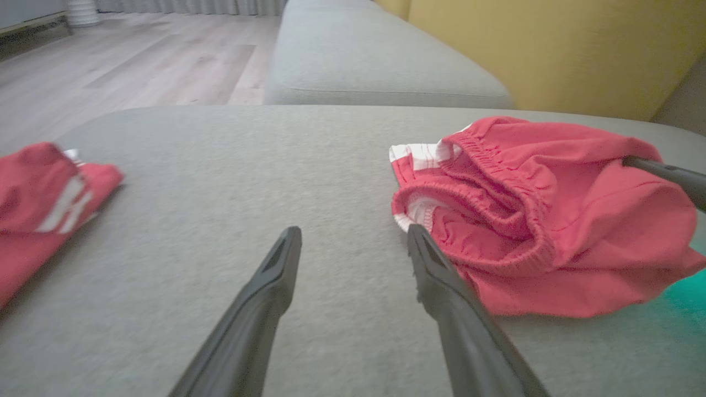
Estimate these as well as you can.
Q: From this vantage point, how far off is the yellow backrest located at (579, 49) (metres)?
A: Its depth is about 0.502 metres.
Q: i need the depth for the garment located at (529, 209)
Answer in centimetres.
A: Its depth is about 14.6 centimetres.
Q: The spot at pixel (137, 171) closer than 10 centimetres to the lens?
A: No
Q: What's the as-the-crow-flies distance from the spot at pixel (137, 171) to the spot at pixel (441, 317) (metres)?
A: Best guess: 0.268 metres.
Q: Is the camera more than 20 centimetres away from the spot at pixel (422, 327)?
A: No
